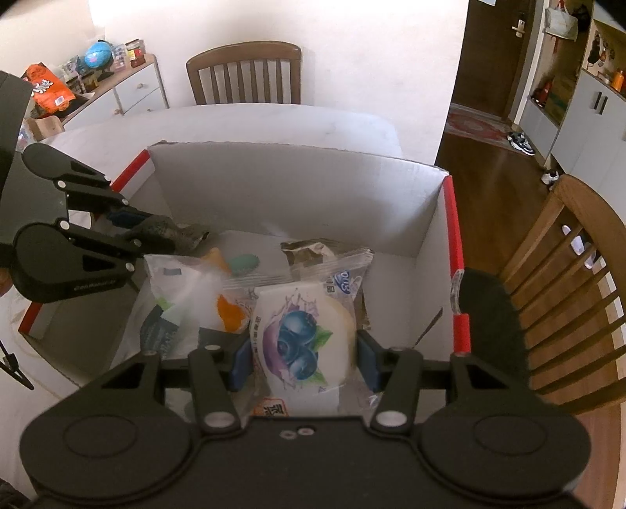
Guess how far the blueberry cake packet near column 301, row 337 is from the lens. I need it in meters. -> 0.116 meters
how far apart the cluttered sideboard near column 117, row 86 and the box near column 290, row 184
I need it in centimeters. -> 101.6 centimeters
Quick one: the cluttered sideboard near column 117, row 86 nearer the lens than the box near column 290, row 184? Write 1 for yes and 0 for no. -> 0
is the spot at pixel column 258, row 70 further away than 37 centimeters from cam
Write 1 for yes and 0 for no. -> 1
